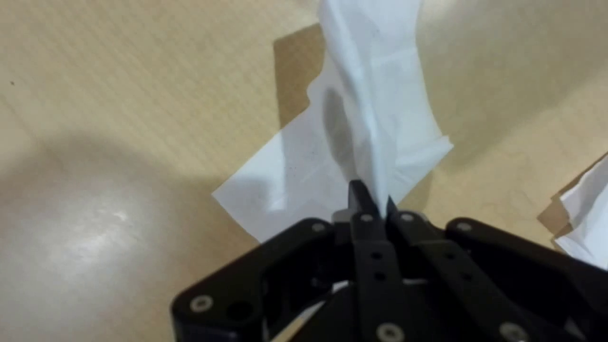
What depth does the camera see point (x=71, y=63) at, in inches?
Point (x=71, y=63) sits 7.0 inches from the camera.
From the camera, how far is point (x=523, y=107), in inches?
The camera is separated from point (x=523, y=107) by 8.5 inches.
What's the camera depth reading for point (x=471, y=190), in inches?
Point (x=471, y=190) lies at roughly 8.9 inches from the camera.
